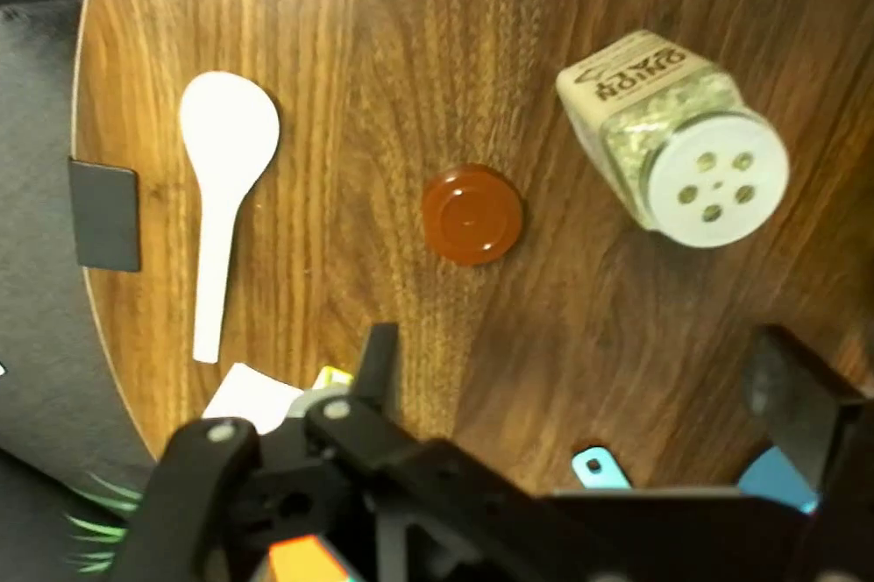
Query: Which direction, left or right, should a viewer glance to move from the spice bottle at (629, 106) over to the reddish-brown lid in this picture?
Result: left
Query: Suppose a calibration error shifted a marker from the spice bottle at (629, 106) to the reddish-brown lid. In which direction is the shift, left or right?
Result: left
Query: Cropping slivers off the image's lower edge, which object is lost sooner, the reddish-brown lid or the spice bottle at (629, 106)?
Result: the reddish-brown lid
